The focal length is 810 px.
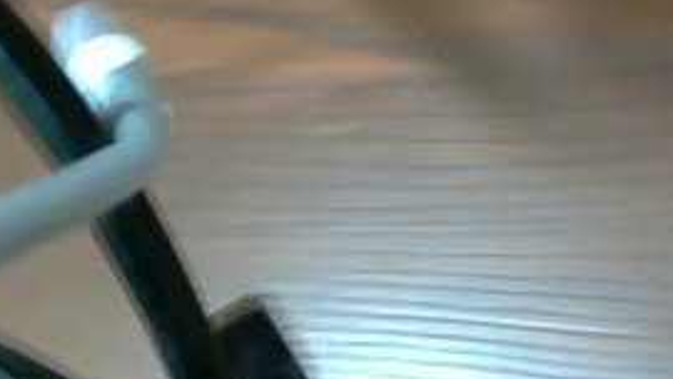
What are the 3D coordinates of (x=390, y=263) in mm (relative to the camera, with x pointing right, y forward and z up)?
(12, 200, -18)

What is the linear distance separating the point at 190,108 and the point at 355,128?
0.05 metres

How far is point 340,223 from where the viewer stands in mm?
203

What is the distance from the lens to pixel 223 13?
20.8 cm

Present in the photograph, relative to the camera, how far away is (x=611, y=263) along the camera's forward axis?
0.601ft

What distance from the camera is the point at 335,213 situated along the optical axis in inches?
8.00

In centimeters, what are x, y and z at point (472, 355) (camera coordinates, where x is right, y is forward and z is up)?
(3.2, 19.5, -3.9)

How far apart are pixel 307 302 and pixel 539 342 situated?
0.06 meters

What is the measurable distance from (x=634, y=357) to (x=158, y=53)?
0.453 feet

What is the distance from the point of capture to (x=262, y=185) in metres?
0.21

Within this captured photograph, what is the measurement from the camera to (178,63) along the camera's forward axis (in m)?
0.21

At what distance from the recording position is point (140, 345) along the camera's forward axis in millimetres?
227

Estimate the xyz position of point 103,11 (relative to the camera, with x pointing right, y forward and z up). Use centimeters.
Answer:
(-6.5, 22.0, 4.9)

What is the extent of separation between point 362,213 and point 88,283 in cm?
8.7

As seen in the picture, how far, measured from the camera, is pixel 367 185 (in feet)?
0.66

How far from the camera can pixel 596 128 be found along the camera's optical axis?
0.596 feet

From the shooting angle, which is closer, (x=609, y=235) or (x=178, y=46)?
(x=609, y=235)

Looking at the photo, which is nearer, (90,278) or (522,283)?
(522,283)

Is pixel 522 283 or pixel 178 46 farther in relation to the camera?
pixel 178 46

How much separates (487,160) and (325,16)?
52 millimetres

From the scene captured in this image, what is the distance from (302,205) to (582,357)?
0.243 feet
